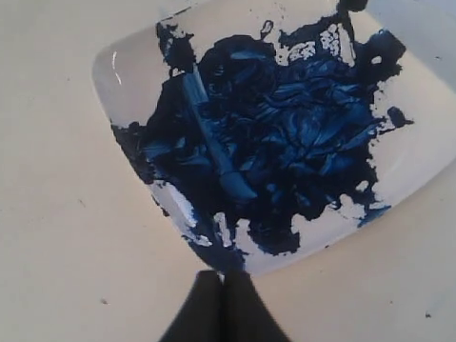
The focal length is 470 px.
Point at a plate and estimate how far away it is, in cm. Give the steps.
Pixel: (275, 118)
Endpoints: (147, 185), (404, 43)
Size in the image = √((404 - 147)² + (185 - 43)²) = 294 px
Actual size ≈ 23.7 cm
Depth = focal length · actual size / size in the image = 470 · 23.7 / 294 = 37.9 cm
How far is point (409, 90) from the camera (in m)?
0.374
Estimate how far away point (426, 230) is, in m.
0.329
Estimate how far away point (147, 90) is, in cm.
38.5
